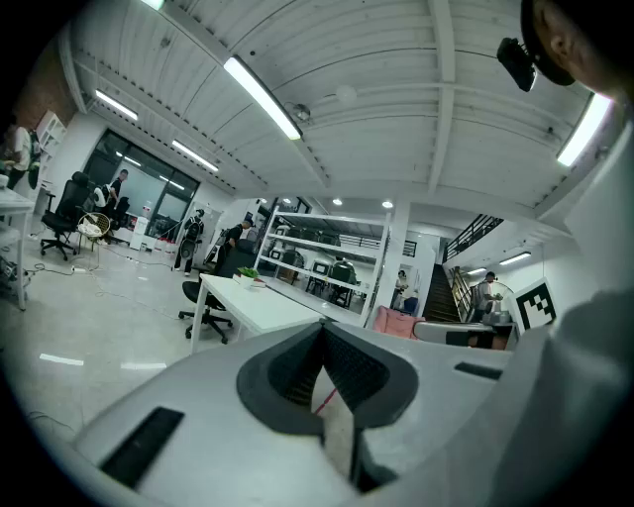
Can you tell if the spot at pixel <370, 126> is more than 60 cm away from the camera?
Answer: yes
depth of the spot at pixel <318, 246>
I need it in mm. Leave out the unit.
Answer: 2031
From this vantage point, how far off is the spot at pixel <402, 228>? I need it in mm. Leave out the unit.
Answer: 2000
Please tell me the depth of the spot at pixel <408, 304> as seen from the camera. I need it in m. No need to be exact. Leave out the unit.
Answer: 3.49
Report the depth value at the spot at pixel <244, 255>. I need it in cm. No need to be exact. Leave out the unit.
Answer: 168
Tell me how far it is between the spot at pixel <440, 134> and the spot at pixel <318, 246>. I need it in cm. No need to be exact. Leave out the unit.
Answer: 195
